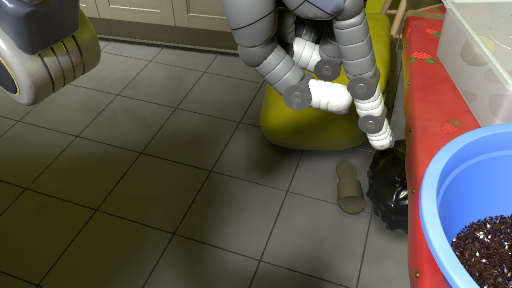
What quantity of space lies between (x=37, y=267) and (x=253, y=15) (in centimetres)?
137.5

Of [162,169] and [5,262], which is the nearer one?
[5,262]

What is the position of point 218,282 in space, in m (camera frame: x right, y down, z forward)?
(-0.112, 0.412, 1.288)

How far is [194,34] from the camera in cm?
221.3

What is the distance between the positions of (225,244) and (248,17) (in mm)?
1235

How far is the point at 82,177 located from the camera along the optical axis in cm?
160.2

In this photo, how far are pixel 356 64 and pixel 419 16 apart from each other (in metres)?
0.845

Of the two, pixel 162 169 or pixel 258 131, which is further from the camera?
pixel 258 131

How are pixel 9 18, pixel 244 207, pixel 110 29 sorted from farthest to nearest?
pixel 110 29 > pixel 244 207 > pixel 9 18

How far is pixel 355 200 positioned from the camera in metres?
1.492

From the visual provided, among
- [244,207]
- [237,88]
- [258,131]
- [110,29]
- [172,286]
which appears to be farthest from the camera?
[110,29]

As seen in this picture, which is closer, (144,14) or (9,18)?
(9,18)

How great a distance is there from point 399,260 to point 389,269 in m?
0.049

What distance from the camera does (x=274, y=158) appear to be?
166.7 centimetres

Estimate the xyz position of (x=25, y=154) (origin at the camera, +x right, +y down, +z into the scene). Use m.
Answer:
(-0.902, 0.041, 1.694)

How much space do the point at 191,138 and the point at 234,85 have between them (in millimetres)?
399

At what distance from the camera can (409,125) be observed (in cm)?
74.4

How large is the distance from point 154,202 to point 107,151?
345mm

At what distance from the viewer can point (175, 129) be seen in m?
1.796

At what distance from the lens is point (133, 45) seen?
229.2 centimetres

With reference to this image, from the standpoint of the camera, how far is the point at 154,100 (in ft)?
6.368

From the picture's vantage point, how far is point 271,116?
153.3 cm

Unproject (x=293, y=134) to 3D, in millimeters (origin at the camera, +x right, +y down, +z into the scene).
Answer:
(132, -34, 1527)
